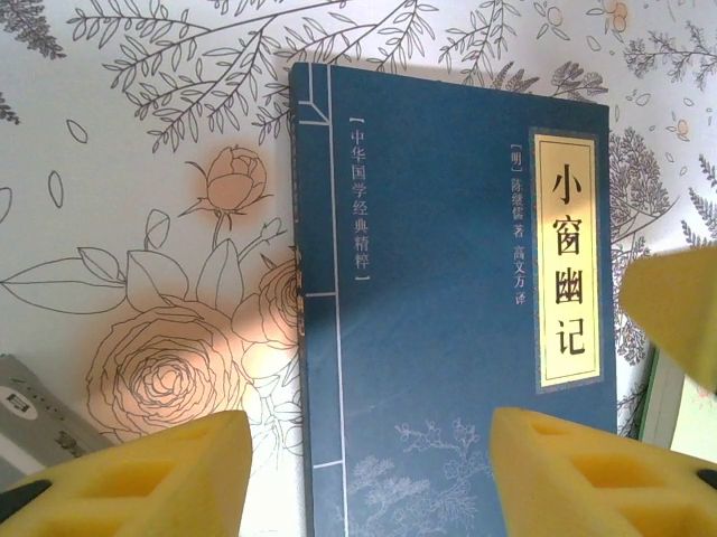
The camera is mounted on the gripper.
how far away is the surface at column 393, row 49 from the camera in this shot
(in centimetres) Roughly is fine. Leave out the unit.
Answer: 15
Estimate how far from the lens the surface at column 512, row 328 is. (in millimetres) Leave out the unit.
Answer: 153
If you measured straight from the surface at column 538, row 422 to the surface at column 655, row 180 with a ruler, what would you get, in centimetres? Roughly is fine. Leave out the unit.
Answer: 18
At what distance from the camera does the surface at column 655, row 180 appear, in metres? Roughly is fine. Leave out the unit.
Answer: 0.21
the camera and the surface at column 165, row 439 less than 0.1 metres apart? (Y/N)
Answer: Y
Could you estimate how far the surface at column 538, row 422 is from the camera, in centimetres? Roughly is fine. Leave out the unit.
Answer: 8
